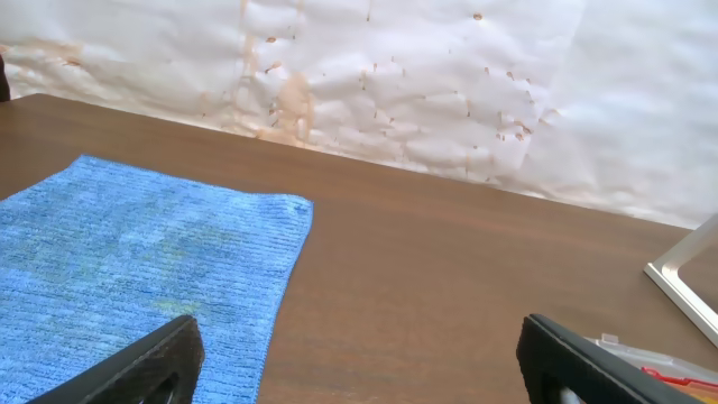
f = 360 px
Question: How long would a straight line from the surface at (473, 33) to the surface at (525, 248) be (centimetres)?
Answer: 31.7 cm

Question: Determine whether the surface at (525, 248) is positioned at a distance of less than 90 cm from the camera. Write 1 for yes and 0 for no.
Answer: 1

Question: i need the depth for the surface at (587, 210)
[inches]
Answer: 24.6 in

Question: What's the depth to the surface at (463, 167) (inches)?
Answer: 24.5 in

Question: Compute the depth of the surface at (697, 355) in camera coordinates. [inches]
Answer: 14.5 in

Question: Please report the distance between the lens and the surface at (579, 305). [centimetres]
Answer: 40.0 cm

